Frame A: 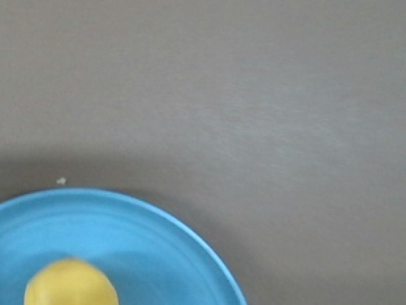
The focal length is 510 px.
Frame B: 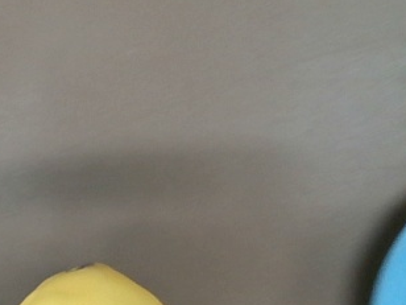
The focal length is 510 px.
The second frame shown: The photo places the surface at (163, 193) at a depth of 30 cm.
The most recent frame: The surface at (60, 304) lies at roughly 13 cm from the camera.
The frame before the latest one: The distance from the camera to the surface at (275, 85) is 30 cm.
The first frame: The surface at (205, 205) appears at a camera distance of 29 cm.
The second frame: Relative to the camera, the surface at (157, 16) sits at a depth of 29 cm.
